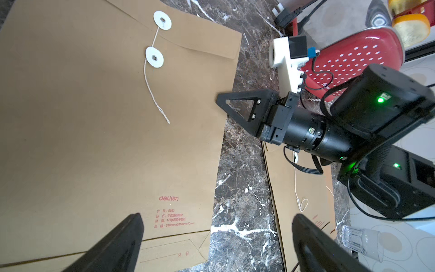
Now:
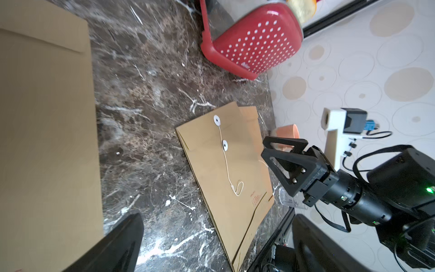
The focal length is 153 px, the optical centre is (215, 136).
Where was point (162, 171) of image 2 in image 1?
[246, 162]
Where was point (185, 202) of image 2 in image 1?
[258, 197]
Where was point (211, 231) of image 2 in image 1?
[274, 234]
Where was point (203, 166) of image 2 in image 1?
[276, 170]
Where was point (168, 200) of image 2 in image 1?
[247, 189]
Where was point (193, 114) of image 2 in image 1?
hidden
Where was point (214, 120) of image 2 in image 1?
hidden
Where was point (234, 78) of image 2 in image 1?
[309, 97]
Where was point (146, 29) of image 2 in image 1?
[250, 49]
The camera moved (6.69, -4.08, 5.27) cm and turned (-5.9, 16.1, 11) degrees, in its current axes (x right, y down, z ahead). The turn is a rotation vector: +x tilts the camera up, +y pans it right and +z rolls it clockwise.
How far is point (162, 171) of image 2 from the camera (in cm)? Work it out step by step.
In image 1: (246, 162)
Lens distortion: small
Without the rotation = (246, 162) rotated by (5.9, -16.1, -11) degrees = (205, 144)
Disparity in x = 205 - 162 = 43 px
Pixels from centre = 205 - 215 = -10 px
Depth = (focal length * move right - pixels from centre * move ahead) / disparity = (153 * 6.69 - (-10) * 5.27) / 43 = (1023.57 - (-52.7)) / 43 = 1076.27 / 43 = 25.0 cm
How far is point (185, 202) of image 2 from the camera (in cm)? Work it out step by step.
In image 1: (258, 197)
Lens distortion: small
Without the rotation = (258, 197) rotated by (5.9, -16.1, -11) degrees = (222, 173)
Disparity in x = 222 - 185 = 37 px
Pixels from centre = 222 - 215 = 7 px
Depth = (focal length * move right - pixels from centre * move ahead) / disparity = (153 * 6.69 - 7 * 5.27) / 37 = (1023.57 - 36.89) / 37 = 986.68 / 37 = 26.7 cm
